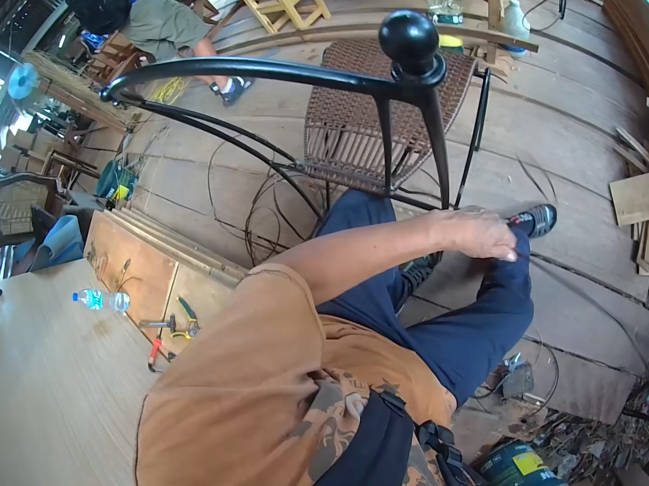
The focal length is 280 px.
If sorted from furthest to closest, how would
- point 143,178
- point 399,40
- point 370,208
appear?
point 143,178, point 370,208, point 399,40

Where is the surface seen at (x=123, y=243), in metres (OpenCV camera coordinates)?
(-0.924, -0.010, 1.038)

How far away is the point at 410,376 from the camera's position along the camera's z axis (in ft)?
1.035

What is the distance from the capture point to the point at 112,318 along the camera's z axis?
874 mm

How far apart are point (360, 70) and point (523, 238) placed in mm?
641

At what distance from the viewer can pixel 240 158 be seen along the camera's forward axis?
1.274 metres

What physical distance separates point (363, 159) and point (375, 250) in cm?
27.8

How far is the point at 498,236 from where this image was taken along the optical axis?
0.319 m

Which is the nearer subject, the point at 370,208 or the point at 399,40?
the point at 399,40

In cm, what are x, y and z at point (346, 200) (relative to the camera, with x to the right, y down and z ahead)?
(4.1, -8.1, 52.4)

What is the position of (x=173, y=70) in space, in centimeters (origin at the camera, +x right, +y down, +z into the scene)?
(-10.5, -12.0, 14.4)

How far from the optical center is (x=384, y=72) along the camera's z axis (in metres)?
0.537

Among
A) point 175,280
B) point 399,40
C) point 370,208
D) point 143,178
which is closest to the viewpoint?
point 399,40

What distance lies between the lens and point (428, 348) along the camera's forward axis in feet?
1.437

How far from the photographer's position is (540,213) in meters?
0.688

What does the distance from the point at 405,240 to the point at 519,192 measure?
2.488 feet

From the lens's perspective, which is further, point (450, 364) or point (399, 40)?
point (450, 364)

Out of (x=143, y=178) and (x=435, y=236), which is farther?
(x=143, y=178)

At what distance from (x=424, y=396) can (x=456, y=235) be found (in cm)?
21.0

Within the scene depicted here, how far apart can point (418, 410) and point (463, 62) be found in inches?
25.98

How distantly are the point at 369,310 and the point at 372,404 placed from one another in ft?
0.804

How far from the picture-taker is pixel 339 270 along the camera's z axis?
0.314 metres

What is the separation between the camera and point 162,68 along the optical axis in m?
0.144
